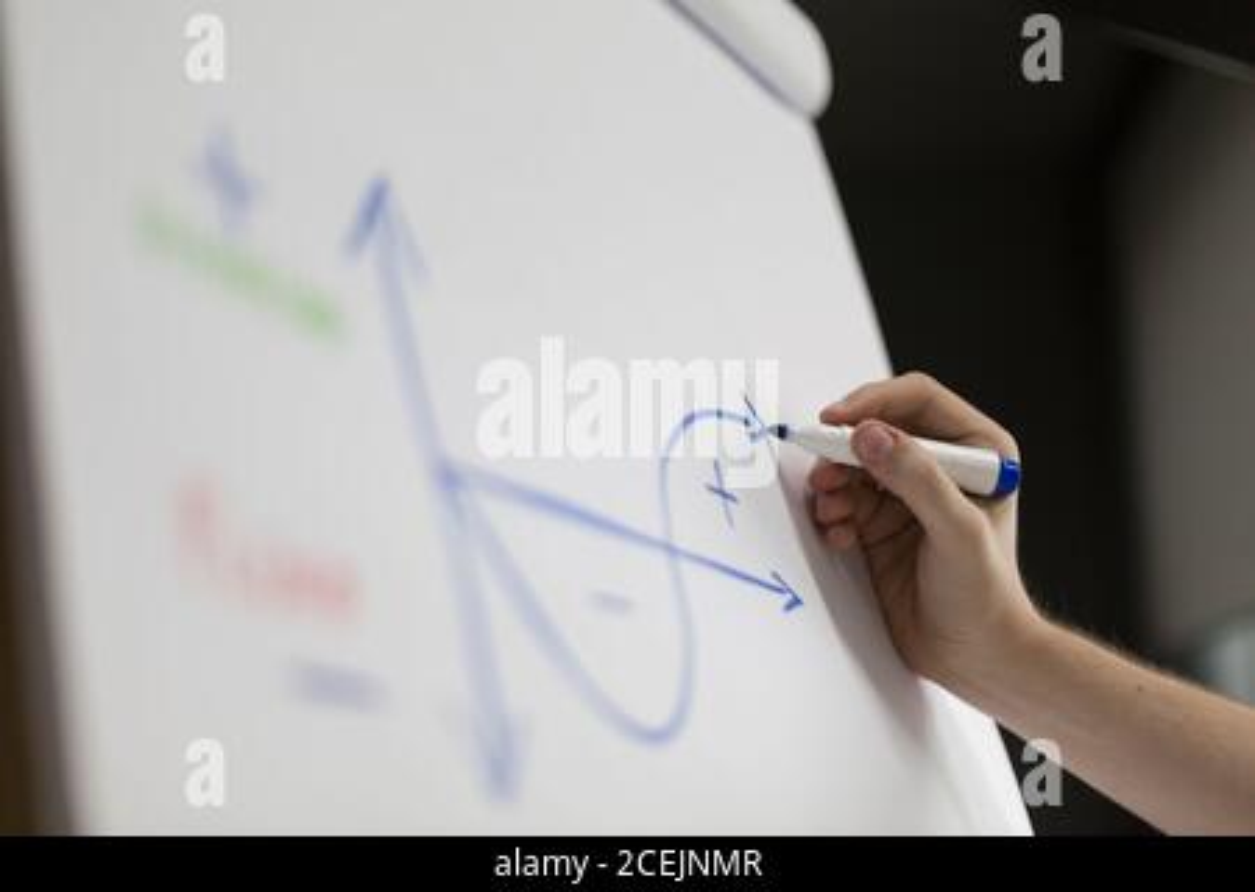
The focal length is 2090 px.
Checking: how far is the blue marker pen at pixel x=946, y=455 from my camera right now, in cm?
97.7 centimeters
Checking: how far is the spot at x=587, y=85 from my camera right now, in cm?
94.5 centimeters
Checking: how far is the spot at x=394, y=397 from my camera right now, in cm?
74.5 centimeters
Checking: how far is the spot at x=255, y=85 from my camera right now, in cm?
74.8 centimeters
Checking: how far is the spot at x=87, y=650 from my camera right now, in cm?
64.2 centimeters
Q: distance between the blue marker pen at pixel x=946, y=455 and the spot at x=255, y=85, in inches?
15.2 inches
